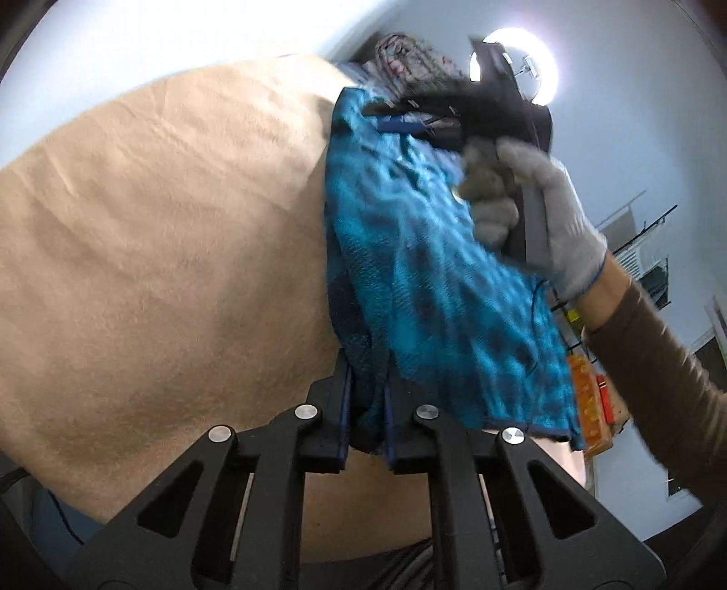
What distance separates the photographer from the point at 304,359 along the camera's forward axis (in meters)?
0.137

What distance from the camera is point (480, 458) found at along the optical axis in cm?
6.2

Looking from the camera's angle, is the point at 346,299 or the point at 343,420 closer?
the point at 343,420

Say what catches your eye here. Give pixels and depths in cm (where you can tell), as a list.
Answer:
- teal plaid garment (423, 282)
- tan blanket (159, 236): 10.9 cm

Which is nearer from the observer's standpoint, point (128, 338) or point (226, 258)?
point (128, 338)

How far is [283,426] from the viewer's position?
71 mm

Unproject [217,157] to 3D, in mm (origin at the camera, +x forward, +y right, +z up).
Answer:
(153, -98, 88)

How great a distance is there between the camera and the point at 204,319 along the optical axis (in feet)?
0.366

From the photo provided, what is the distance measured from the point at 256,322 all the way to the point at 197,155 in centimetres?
11.6

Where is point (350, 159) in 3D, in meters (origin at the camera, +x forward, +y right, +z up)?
(0.227, -0.012, 0.114)

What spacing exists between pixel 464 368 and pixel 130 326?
0.700 feet

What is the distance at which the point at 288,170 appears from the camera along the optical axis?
197mm

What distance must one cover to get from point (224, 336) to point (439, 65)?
1.189 meters

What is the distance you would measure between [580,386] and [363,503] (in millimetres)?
2054

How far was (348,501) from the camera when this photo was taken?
110 mm

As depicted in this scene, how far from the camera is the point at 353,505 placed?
110 millimetres

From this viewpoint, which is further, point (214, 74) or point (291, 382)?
point (214, 74)

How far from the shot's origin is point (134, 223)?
0.329 ft
